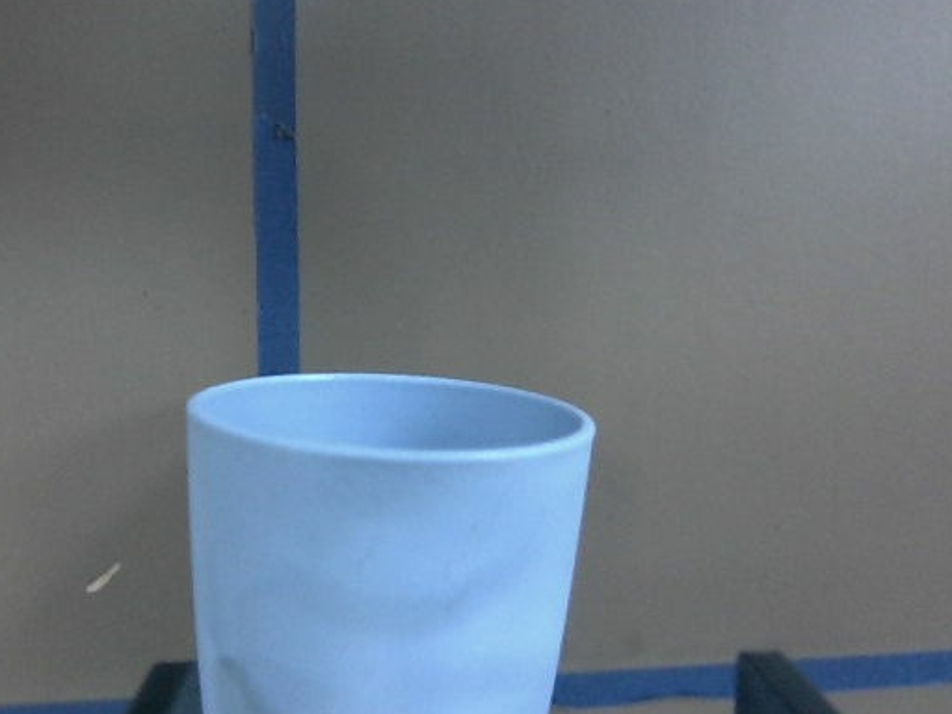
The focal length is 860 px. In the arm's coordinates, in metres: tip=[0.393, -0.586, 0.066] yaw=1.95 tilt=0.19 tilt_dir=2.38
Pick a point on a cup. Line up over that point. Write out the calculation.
Cup: pixel (387, 519)
Spot straight below the gripper: (462, 675)
Offset right in the image: about -0.016 m
Offset up in the image: about 0.033 m
Image right, in the arm's axes = (cos(yaw), sin(yaw)) = (cos(1.95), sin(1.95)) = (-0.370, 0.929)
Image up, in the arm's axes = (-sin(yaw), cos(yaw)) = (-0.929, -0.370)
Move = offset right * image right + offset up * image up = -0.016 * (-0.370, 0.929) + 0.033 * (-0.929, -0.370) = (-0.025, -0.027) m
Target = tip + move = (0.393, -0.586) + (-0.025, -0.027) = (0.368, -0.613) m
Distance to move = sqrt((-0.025)^2 + (-0.027)^2) = 0.037 m
Lined up already (within 0.02 m)? 0.037 >= 0.02, so no
